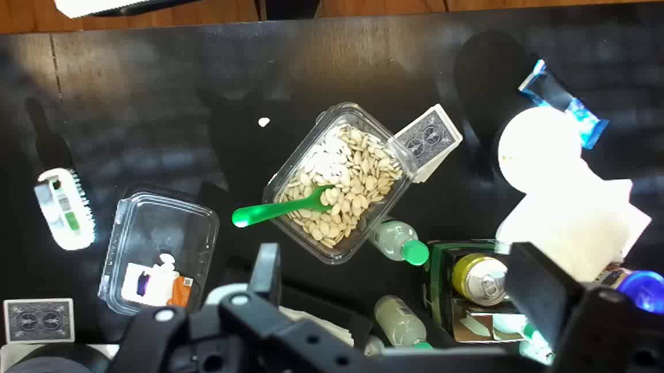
To grasp the bottle at x=394, y=238, what opening width is needed?
Approx. 4.9 cm.
Could you estimate how far the bottle at x=394, y=238 is from the camera?
Approx. 55.6 cm.
